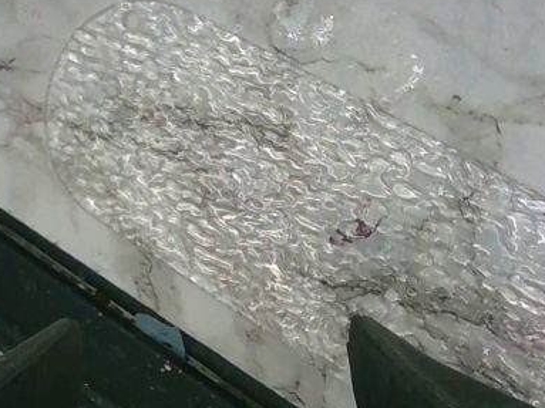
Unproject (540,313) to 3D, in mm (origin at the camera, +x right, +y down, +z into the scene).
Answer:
(113, 47, 239)

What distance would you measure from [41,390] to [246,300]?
17.2 centimetres

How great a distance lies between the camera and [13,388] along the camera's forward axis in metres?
0.096

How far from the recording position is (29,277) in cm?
31.8

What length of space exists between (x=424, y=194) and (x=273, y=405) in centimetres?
12.9

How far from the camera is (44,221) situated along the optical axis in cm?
31.2

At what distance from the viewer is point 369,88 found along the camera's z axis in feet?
0.844

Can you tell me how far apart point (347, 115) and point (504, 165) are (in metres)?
0.070

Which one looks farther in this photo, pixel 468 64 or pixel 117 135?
pixel 117 135

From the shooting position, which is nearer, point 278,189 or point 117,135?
point 278,189

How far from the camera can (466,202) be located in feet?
0.809

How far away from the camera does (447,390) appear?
0.298 ft

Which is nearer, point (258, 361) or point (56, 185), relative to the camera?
point (258, 361)

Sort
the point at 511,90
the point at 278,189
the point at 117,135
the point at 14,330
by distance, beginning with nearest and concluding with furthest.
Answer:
the point at 511,90 → the point at 278,189 → the point at 117,135 → the point at 14,330

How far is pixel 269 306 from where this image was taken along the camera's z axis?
27.4cm

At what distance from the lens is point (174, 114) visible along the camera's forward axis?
0.937 ft

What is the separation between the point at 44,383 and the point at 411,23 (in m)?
0.211

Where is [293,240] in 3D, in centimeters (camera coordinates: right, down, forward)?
(1.0, 1.8, 26.9)

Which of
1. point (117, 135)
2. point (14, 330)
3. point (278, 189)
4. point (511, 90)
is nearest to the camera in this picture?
point (511, 90)

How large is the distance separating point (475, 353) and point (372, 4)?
160 mm

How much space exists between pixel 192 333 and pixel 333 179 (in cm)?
10.8

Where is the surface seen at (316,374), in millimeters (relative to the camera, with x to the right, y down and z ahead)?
(22, 83, 268)

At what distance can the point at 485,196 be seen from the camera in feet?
0.801
